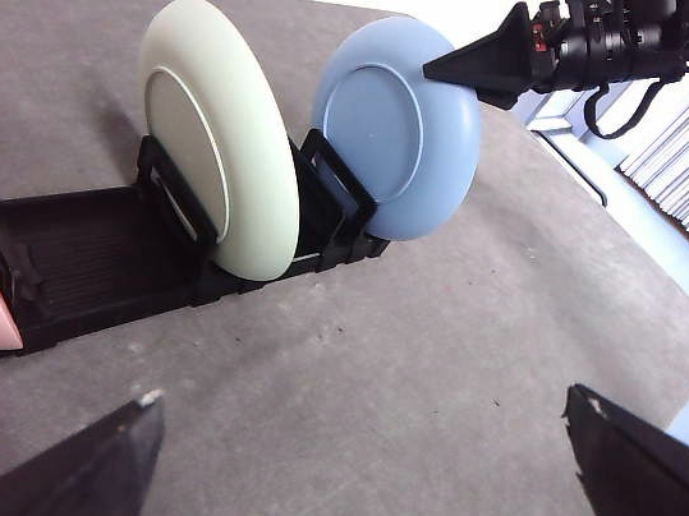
The camera sees the blue plate at <395, 139> at a depth of forty-nine centimetres.
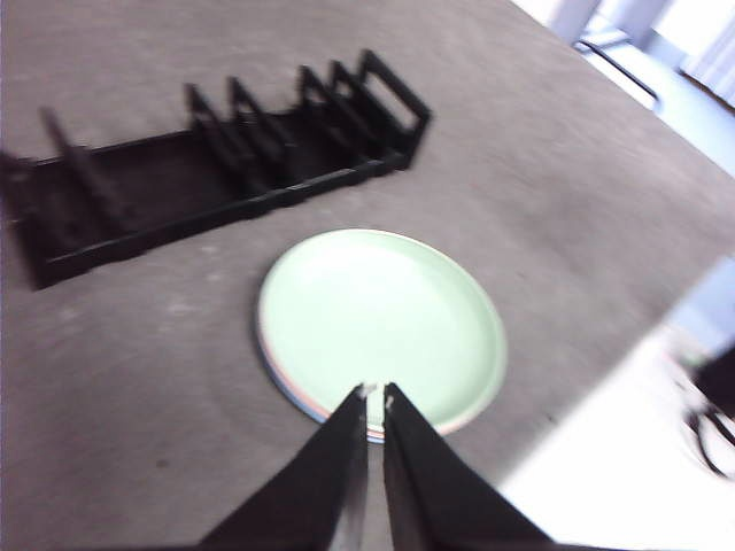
The camera sees the green plate at <381, 331> at a depth of forty-seven centimetres.
